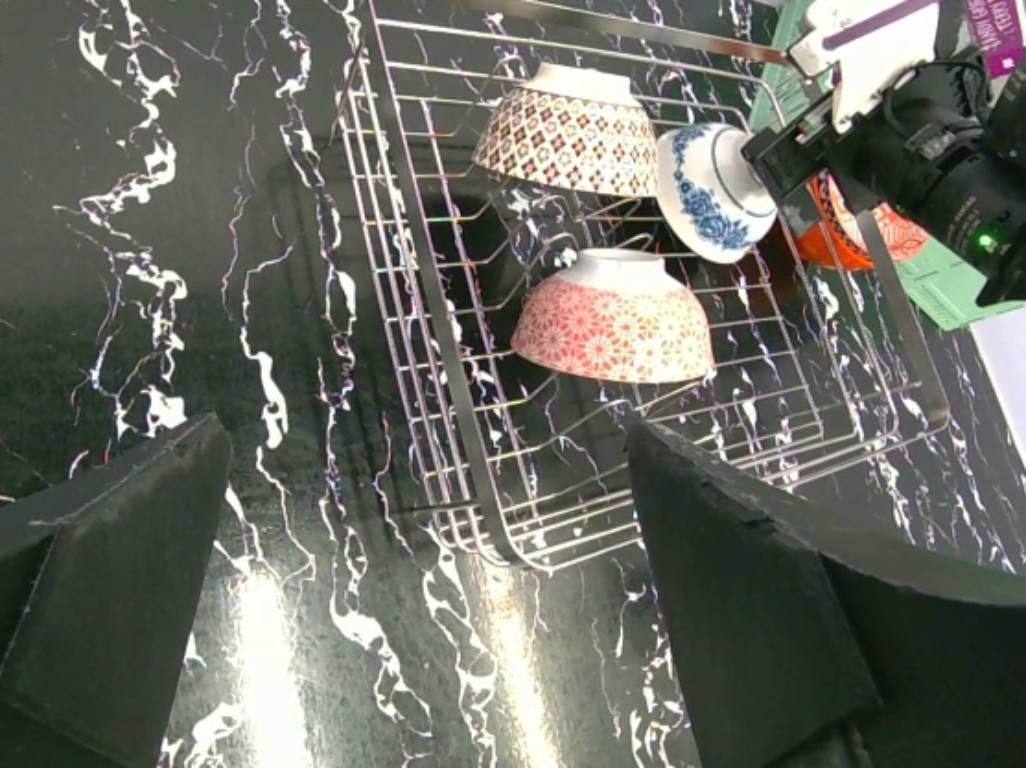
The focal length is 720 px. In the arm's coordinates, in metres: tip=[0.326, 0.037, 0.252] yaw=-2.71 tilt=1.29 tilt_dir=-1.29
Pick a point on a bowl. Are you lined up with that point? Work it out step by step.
Bowl: pixel (610, 319)
Going straight down, the gripper lands at: (200, 544)
Gap right in the image ≈ 0.175 m
Gap up in the image ≈ 0.115 m
Image right, in the arm's axes = (cos(yaw), sin(yaw)) = (cos(-2.71), sin(-2.71)) = (-0.908, -0.418)
Image up, in the arm's axes = (-sin(yaw), cos(yaw)) = (0.418, -0.908)
Move = gap right * image right + gap up * image up = 0.175 * (-0.908, -0.418) + 0.115 * (0.418, -0.908) = (-0.111, -0.178) m
New position = tip + move = (0.326, 0.037) + (-0.111, -0.178) = (0.215, -0.141) m
Distance to move = sqrt((-0.111)^2 + (-0.178)^2) = 0.210 m
Lined up (within 0.02 m)? 0.210 >= 0.02, so no
